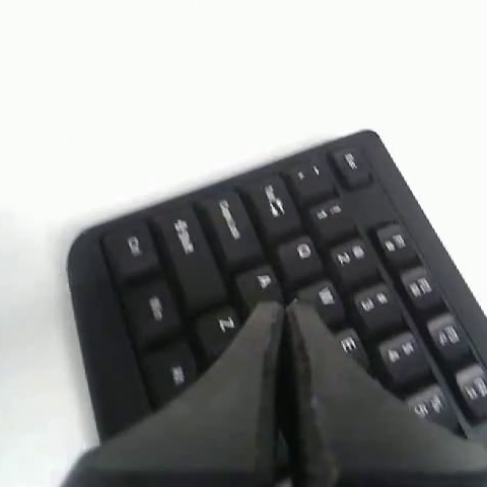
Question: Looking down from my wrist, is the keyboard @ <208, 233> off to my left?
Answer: yes

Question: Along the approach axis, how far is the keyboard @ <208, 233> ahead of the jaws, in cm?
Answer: 8.0 cm

